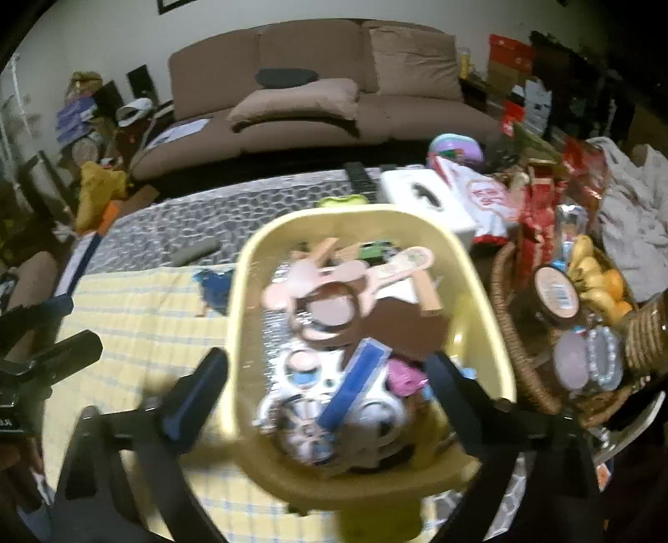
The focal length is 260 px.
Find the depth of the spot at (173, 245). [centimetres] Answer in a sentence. The z-distance from the camera to the spot at (173, 245) is 47.5 cm.
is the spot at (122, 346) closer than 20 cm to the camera No
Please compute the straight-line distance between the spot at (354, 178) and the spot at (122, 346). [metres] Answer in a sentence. The direct distance between the spot at (354, 178) and the spot at (122, 346) works out to 0.575 m.
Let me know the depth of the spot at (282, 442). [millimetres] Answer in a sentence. Measured from the camera, the spot at (282, 442) is 168 mm away.
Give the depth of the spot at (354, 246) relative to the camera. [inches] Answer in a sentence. In camera coordinates, the spot at (354, 246) has a depth of 10.8 in.
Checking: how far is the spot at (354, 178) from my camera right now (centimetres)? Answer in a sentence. The distance from the camera to the spot at (354, 178) is 53.6 cm.
